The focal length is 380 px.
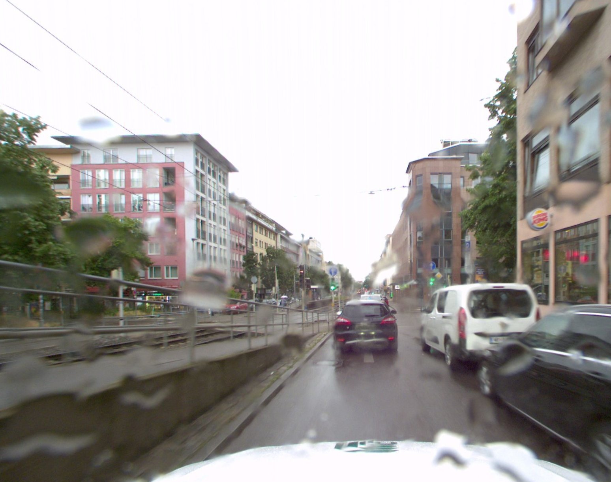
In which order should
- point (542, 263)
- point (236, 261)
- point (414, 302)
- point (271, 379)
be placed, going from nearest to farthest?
point (271, 379) < point (542, 263) < point (414, 302) < point (236, 261)

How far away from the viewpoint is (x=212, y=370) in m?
5.13

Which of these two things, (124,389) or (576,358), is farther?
(124,389)

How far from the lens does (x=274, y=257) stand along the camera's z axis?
2938 inches

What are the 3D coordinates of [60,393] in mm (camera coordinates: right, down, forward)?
(-1753, 1104, 2928)

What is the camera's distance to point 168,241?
4918cm

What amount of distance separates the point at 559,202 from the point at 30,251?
2806 centimetres

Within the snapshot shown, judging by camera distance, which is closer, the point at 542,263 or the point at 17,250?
the point at 542,263

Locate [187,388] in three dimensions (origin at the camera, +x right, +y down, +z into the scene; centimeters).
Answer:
(-133, 168, 442)

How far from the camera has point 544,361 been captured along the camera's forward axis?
3.20m

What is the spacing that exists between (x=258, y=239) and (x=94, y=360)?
72.6 m

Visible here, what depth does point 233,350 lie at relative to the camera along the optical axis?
6.65 metres

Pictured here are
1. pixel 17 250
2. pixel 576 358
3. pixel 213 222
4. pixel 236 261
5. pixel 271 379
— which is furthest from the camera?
pixel 236 261

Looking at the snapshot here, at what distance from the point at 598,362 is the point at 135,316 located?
41.3 metres

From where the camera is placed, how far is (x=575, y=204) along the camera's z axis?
9.45 m

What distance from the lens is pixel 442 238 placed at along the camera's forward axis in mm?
44048

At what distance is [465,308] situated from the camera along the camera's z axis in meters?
7.04

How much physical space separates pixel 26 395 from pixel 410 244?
48.8 metres

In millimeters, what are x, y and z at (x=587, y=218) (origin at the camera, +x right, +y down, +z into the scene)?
(7047, -581, 8851)

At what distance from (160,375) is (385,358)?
628 centimetres

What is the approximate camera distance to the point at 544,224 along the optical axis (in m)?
10.6

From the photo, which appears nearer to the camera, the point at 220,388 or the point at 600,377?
the point at 600,377

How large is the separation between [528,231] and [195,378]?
471 inches
